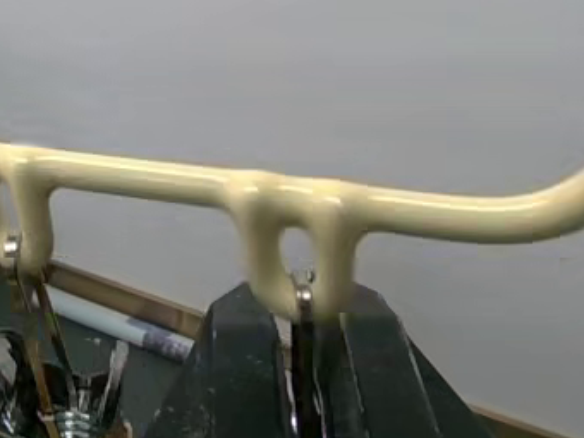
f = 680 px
distance point (337, 299) and point (577, 215)
In cm, please. Format: JSON
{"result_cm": 3}

Estimate depth: point (514, 239). In cm, please. Format: JSON
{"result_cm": 7}

From this vantage point, how far off is point (337, 299)? In cm, please. Format: JSON
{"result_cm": 8}

Measure the straight-line distance from point (136, 323) to point (504, 220). In cm, please. Format: JSON
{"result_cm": 116}

